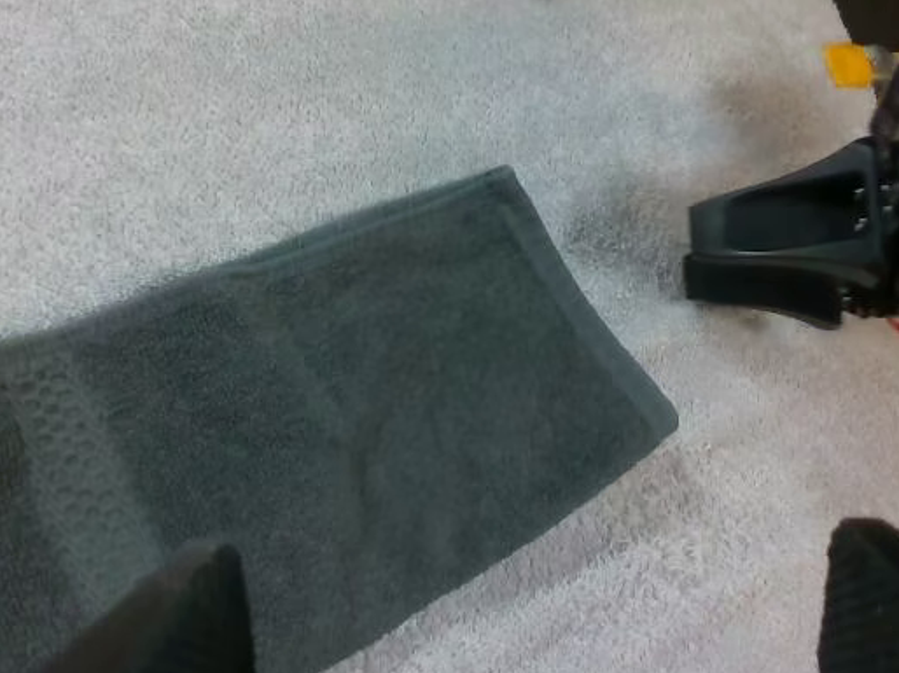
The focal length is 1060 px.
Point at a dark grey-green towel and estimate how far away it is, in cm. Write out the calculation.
Pixel: (373, 401)
Edges: (205, 272), (335, 662)
Span in the image = sqrt((335 - 205)^2 + (662 - 272)^2) = 411 px
Actual span: about 14.4 cm
Distance from the camera = focal length * actual span / span in the image = 1060 * 14.4 / 411 = 37.1 cm
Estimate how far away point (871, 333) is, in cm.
59.4
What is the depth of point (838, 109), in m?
0.64
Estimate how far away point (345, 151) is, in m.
0.43
